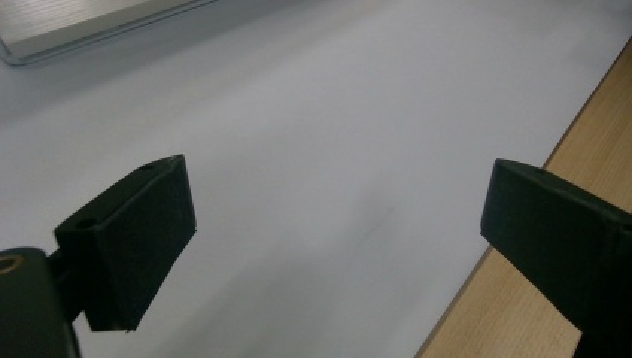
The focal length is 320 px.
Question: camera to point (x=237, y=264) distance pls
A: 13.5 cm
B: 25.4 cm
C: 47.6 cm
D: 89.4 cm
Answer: A

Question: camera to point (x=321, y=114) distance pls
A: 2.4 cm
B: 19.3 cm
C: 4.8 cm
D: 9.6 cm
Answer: B

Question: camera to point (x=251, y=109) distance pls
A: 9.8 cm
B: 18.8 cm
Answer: B

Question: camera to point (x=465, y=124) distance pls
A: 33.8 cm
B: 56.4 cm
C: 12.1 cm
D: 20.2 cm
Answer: D

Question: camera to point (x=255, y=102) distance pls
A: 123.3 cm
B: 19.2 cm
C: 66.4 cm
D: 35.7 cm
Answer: B

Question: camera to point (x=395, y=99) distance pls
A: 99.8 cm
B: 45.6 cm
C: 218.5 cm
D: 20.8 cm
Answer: D

